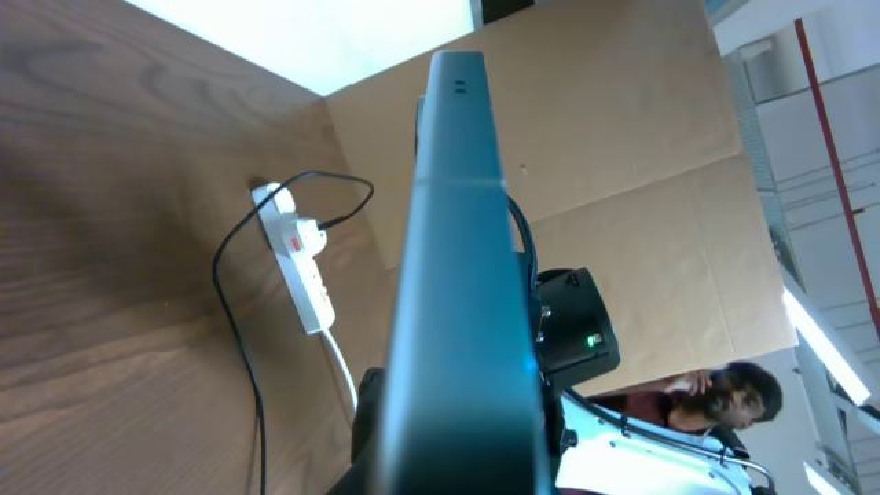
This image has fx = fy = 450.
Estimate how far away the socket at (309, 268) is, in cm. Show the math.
Real span ≈ 19.3 cm
Edges: (279, 193), (332, 324)
Span in pixels = √((332 - 279)² + (324 - 193)²) = 141 px
Distance = focal length × real span / span in pixels = 450 × 19.3 / 141 = 61.6 cm
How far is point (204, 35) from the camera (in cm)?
58.3
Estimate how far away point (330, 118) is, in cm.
100.2
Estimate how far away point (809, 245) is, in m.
3.02
